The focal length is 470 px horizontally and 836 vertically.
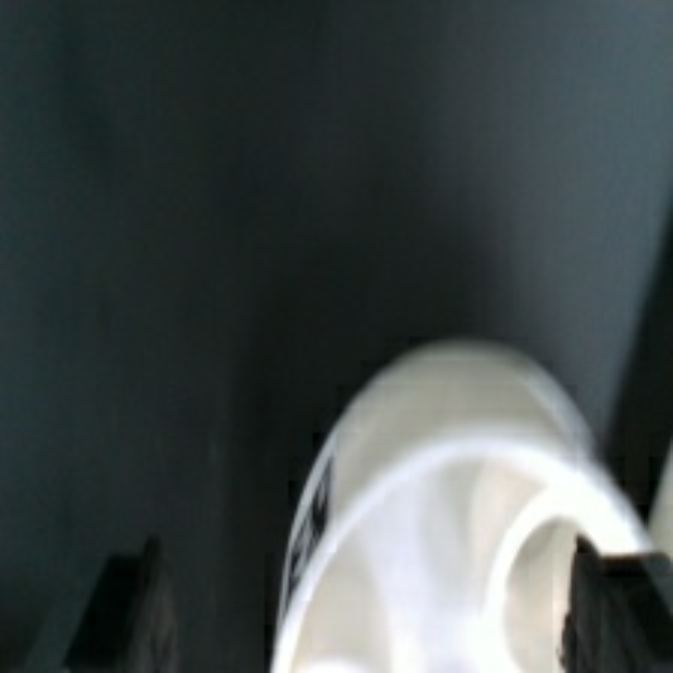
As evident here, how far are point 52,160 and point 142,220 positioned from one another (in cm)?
2.3

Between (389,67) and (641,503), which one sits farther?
(641,503)

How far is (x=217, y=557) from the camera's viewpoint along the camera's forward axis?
14.0cm

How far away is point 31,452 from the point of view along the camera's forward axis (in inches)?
5.26

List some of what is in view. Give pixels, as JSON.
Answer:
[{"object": "seat", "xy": [452, 467]}]

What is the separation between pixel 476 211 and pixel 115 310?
96mm

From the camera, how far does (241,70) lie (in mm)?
116

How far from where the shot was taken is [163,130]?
0.118m

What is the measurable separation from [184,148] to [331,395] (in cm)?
5.2

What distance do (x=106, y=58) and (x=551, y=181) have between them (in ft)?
0.365

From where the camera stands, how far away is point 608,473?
135mm

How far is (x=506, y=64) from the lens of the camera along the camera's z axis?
0.116 metres

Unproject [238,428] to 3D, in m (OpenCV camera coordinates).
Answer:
(-0.029, 0.015, 0.133)

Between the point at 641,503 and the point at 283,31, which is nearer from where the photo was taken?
the point at 283,31

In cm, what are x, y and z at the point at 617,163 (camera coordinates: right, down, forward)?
(7.0, -2.4, 12.0)

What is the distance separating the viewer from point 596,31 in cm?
11.4

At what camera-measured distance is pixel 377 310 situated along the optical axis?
4.99 inches
